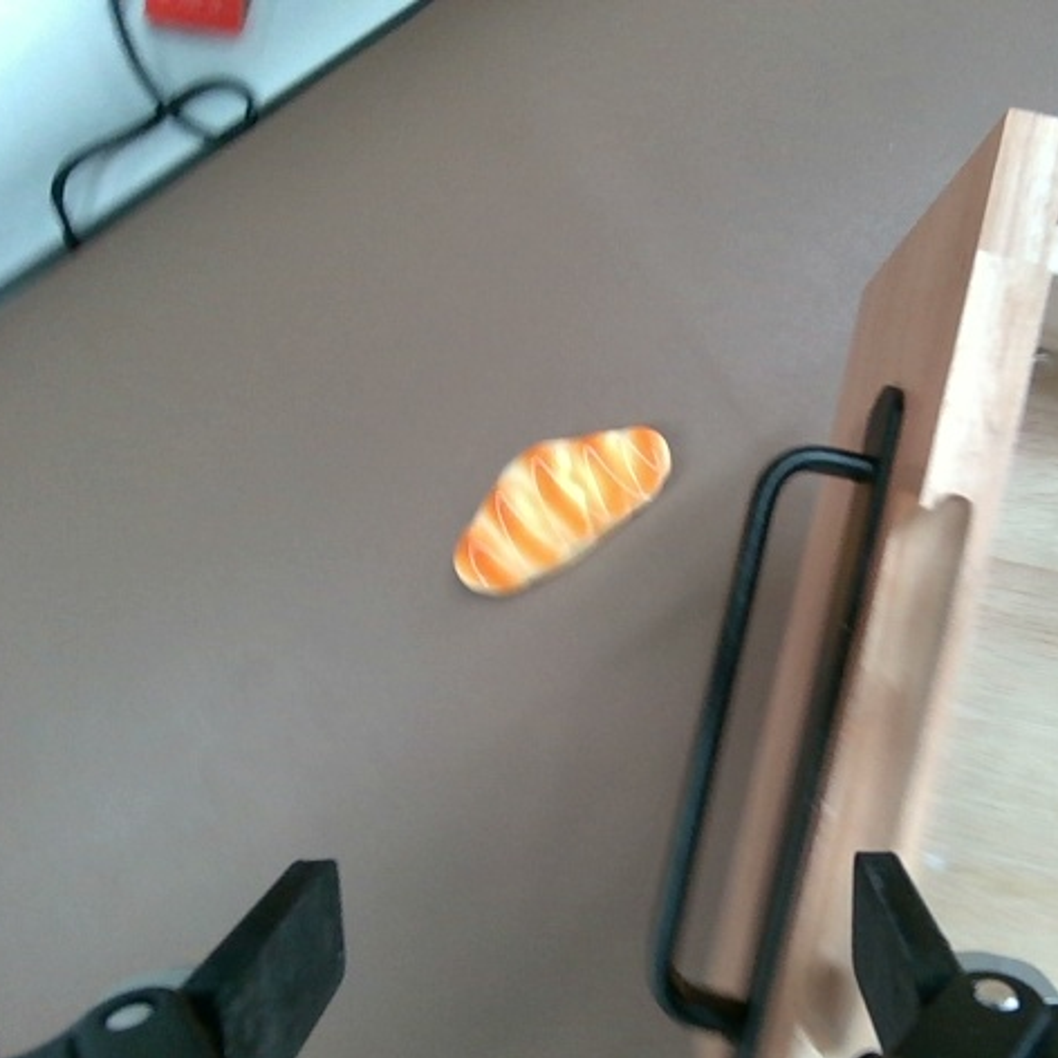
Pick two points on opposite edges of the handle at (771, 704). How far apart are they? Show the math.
Actual size ≈ 15.7 cm
Edge pixels: (698, 1027), (829, 450)
Apparent size = √((829 − 698)² + (1027 − 450)²) = 592 px
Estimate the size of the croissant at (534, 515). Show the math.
Actual size ≈ 12.7 cm
Edge pixels: (457, 575), (649, 428)
Apparent size = √((649 − 457)² + (575 − 428)²) = 242 px
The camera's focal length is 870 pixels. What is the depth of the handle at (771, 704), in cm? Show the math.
Distance = focal length × actual size / apparent size = 870 × 15.7 / 592 = 23.1 cm
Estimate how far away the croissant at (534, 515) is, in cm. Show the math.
Distance = focal length × actual size / apparent size = 870 × 12.7 / 242 = 45.7 cm
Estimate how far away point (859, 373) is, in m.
0.30
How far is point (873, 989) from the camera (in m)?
0.13
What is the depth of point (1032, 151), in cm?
19.5
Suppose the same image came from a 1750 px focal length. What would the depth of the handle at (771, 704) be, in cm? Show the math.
Distance = focal length × actual size / apparent size = 1750 × 15.7 / 592 = 46.4 cm
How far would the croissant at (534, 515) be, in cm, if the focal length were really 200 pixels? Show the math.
Distance = focal length × actual size / apparent size = 200 × 12.7 / 242 = 10.5 cm
